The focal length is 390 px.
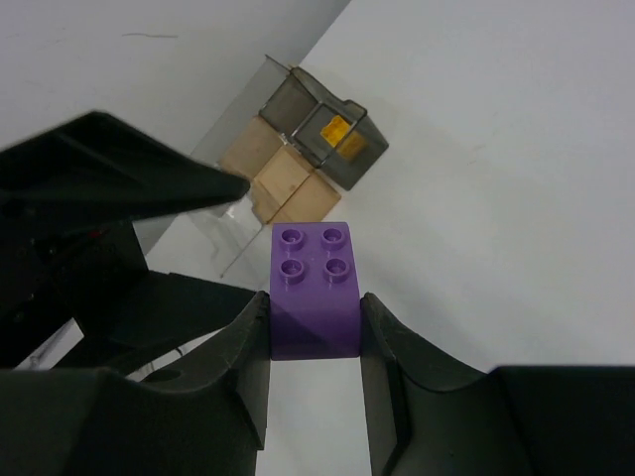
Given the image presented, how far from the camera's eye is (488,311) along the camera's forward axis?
1.073ft

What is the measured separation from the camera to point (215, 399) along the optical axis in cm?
6.3

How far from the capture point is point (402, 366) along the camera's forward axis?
7.8 cm

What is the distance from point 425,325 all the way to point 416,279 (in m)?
0.046

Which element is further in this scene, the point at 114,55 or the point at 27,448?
the point at 114,55

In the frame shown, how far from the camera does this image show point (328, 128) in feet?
1.580

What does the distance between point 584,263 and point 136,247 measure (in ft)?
1.052

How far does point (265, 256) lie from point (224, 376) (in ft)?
1.413

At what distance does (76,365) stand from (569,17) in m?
0.498

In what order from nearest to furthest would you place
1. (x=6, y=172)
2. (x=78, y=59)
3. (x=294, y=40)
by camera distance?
(x=6, y=172), (x=78, y=59), (x=294, y=40)

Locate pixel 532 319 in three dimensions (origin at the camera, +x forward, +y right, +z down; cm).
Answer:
(30.7, 16.6, 6.3)

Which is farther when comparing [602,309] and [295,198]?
[295,198]

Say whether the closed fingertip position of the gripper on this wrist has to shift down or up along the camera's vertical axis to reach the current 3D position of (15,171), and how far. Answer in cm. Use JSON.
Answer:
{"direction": "up", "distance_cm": 5.0}

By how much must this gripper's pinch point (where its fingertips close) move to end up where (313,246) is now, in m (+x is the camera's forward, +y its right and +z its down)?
(0.001, -0.002, -0.021)

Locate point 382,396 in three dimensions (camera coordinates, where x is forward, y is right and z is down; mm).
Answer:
(91, 14, 37)

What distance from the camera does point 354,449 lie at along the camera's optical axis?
0.348m

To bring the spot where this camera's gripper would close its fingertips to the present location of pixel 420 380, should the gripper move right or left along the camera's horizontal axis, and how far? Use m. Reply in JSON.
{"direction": "right", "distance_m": 0.019}

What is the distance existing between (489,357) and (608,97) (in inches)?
9.71

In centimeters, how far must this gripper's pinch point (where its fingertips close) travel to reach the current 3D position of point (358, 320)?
2.3

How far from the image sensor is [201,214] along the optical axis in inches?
24.13

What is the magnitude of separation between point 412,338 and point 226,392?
0.155 feet

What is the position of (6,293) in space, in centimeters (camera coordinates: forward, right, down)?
(16.0, -13.1, 2.2)

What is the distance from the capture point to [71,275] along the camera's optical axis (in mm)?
188

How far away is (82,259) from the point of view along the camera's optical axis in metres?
0.192

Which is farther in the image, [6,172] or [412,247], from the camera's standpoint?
[412,247]

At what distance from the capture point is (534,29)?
400 millimetres

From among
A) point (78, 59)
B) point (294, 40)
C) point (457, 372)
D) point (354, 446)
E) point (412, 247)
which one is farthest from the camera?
point (294, 40)
